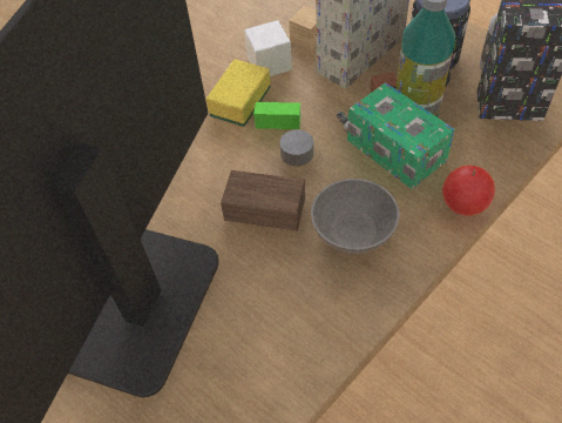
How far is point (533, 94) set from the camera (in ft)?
3.082

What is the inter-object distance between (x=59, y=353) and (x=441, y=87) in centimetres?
62.0

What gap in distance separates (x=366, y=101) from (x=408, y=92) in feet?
0.205

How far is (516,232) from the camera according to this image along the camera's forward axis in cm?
193.8

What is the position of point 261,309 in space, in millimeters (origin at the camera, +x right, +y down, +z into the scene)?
(-25, 124, 814)

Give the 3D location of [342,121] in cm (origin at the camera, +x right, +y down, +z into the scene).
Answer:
(9.1, -13.3, 98.3)

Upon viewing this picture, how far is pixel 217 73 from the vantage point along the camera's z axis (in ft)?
3.536

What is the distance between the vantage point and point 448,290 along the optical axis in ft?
6.009

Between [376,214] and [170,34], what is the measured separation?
350 mm

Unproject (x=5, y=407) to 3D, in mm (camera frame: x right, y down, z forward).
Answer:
(-259, 183, 593)

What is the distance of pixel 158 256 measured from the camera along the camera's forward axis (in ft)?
2.815

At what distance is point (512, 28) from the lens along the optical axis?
85.7 cm

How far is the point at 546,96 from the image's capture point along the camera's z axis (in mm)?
940

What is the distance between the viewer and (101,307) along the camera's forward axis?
73.6 cm

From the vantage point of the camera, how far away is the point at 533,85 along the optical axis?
36.46 inches
